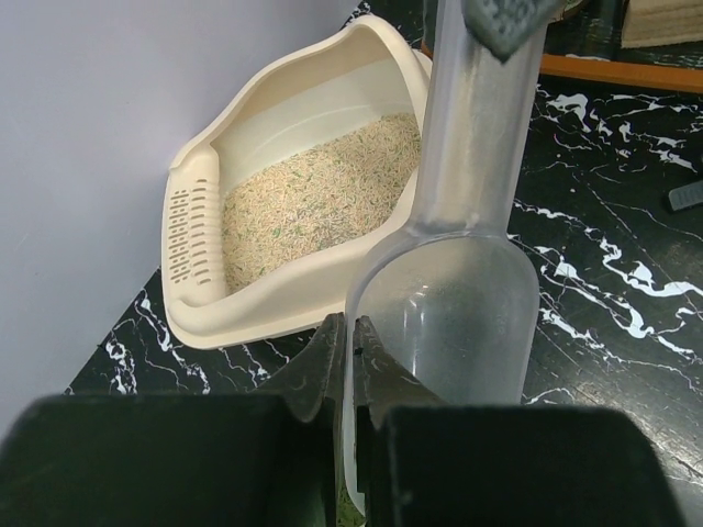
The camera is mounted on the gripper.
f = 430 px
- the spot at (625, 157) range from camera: 41.8 centimeters.
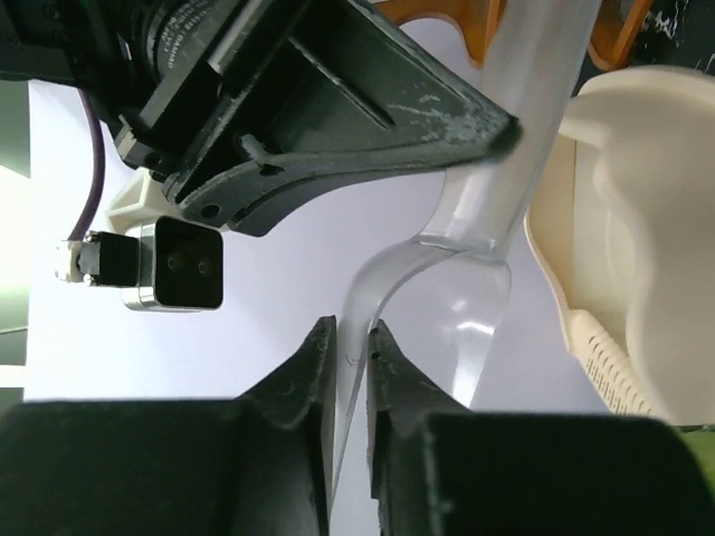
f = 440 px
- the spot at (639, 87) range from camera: 33.0 centimeters.
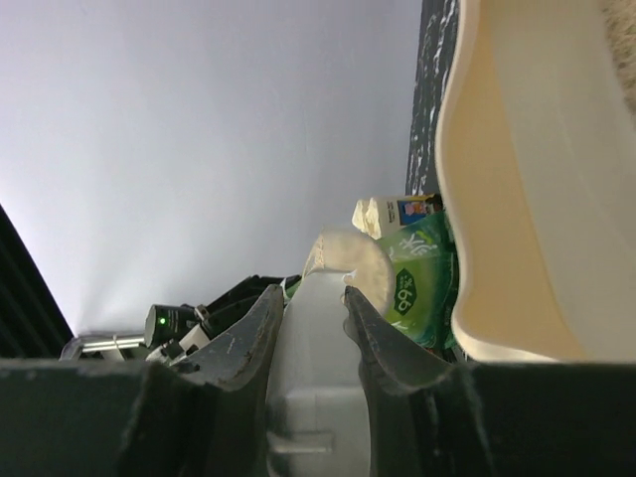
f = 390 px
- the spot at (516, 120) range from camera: 27.8 centimeters.
